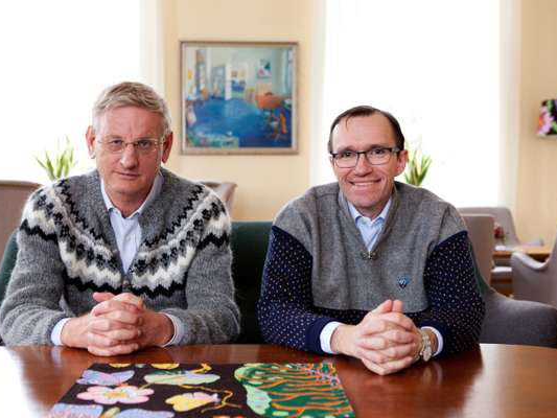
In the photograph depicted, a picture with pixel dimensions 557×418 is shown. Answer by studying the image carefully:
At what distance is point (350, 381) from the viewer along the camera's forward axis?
48.7 inches

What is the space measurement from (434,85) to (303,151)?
133cm

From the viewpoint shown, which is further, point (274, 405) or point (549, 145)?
point (549, 145)

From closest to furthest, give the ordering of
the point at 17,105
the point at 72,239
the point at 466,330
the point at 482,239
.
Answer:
the point at 466,330 < the point at 72,239 < the point at 482,239 < the point at 17,105

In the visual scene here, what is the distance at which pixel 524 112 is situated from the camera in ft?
21.8

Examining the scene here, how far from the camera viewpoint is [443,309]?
175cm

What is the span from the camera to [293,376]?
1237 mm

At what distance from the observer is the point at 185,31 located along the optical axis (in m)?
6.31

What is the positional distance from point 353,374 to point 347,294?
1.90ft

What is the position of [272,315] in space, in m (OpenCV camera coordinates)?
(-0.01, 0.25, 1.69)

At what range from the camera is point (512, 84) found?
21.6 ft

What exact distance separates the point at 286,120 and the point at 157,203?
4490 mm

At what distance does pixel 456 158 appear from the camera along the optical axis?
6581mm

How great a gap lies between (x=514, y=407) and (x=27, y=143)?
18.7ft

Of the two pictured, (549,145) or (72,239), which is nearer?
(72,239)

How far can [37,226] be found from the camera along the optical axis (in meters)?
1.86

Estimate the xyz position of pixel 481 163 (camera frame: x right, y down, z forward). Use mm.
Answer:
(1855, -416, 6610)

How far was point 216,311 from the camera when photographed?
5.91 feet

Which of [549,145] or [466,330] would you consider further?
[549,145]

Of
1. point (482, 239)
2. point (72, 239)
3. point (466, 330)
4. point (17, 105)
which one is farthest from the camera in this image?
point (17, 105)

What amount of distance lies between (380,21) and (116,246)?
5.08 meters

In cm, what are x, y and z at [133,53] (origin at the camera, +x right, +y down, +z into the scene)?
(-126, -134, 628)

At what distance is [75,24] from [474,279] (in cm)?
522
